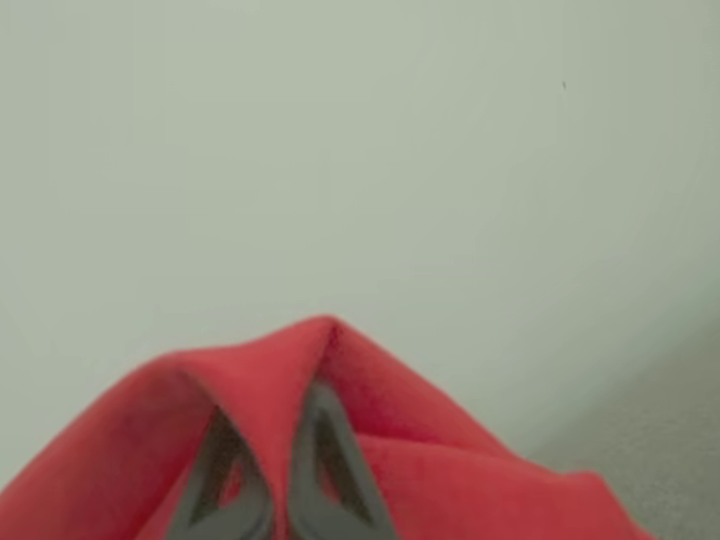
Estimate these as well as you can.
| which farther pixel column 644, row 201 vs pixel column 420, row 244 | pixel column 644, row 201 |
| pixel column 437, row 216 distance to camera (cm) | 88.6 |
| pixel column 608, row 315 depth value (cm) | 104.5 |
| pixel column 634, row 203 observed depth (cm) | 105.9 |
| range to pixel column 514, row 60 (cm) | 93.4 |
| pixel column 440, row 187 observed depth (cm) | 88.6 |
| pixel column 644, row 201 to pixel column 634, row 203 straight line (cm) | 1.9 |
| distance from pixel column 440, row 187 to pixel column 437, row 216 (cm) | 3.2 |
